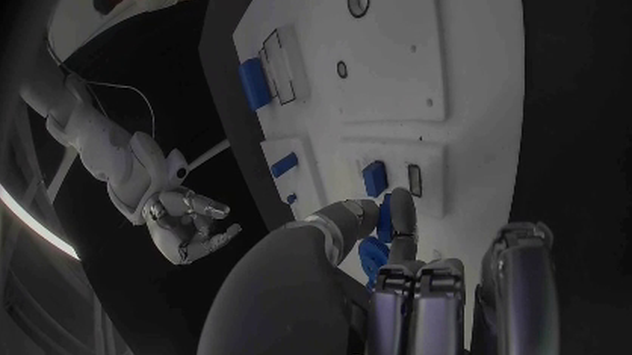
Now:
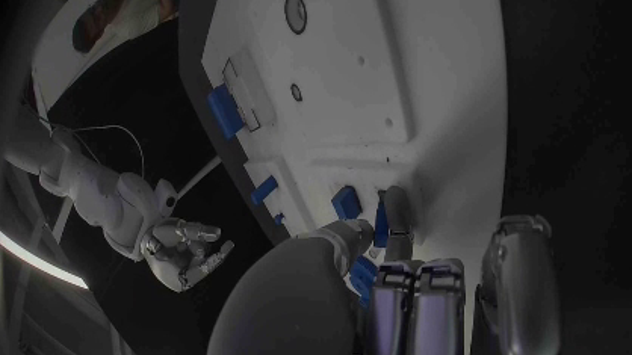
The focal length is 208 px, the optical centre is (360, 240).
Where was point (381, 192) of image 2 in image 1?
[410, 167]
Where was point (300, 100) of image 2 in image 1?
[344, 77]
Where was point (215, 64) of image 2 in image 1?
[249, 39]
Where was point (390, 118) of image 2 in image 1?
[431, 99]
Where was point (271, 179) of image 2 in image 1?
[291, 155]
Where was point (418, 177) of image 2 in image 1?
[446, 155]
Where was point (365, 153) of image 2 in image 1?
[398, 132]
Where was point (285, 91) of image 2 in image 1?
[328, 68]
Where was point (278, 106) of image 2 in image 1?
[315, 83]
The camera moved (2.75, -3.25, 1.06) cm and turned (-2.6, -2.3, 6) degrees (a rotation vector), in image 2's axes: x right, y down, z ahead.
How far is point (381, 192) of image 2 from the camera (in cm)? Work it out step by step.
In image 1: (410, 167)
Lens distortion: too large to triangulate
Depth by eye ≈ 15.0 cm
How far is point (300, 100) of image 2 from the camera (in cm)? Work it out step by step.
In image 1: (344, 77)
Lens distortion: too large to triangulate
Depth by eye ≈ 14.7 cm
